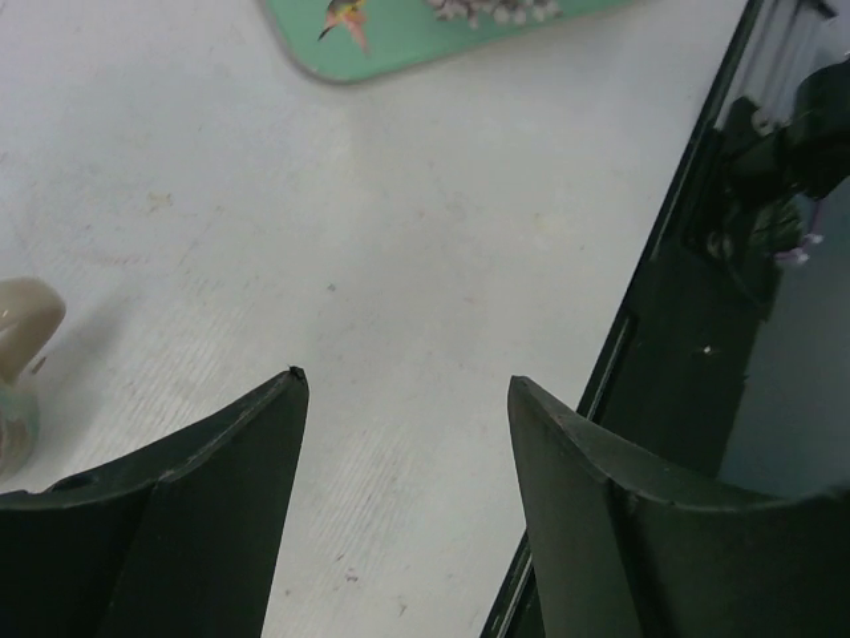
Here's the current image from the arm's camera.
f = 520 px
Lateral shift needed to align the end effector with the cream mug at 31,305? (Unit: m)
left by 0.163 m
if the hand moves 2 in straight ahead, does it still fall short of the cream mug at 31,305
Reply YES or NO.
YES
